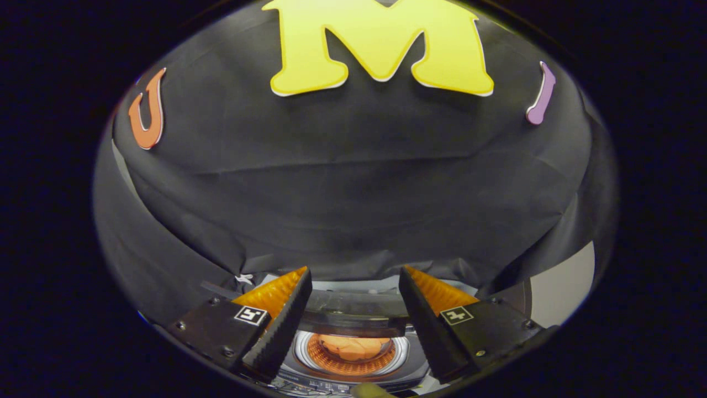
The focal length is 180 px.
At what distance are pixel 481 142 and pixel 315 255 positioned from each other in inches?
31.61

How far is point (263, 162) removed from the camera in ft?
1.123

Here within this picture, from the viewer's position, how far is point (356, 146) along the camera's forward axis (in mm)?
325

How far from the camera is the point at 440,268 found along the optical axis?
902 millimetres

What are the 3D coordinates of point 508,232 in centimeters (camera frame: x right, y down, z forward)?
(69.3, 17.1, 58.6)

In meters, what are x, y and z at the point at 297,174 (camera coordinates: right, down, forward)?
(-0.135, -0.068, 0.379)

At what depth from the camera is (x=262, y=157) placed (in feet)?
1.083

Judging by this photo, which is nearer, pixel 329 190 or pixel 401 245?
pixel 329 190

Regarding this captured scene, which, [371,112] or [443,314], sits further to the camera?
[371,112]

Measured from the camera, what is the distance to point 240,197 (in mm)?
432

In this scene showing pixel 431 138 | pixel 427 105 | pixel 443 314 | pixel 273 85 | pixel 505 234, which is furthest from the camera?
pixel 505 234

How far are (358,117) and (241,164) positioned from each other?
0.285 m

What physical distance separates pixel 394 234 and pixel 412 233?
7.2 centimetres

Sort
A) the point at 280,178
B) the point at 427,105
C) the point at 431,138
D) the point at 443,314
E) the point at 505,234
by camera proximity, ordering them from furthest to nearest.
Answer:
1. the point at 505,234
2. the point at 280,178
3. the point at 431,138
4. the point at 427,105
5. the point at 443,314

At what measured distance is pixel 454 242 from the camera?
708 millimetres

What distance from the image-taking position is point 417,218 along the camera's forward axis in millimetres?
550

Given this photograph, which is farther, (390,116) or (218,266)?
(218,266)

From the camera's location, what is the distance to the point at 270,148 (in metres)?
0.315

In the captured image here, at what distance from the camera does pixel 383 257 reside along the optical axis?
2.749 feet

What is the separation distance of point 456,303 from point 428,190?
391 millimetres

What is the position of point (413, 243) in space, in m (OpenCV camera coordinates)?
(0.231, 0.207, 0.709)

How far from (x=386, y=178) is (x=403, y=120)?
0.534 ft

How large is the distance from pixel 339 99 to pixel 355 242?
57.6 centimetres
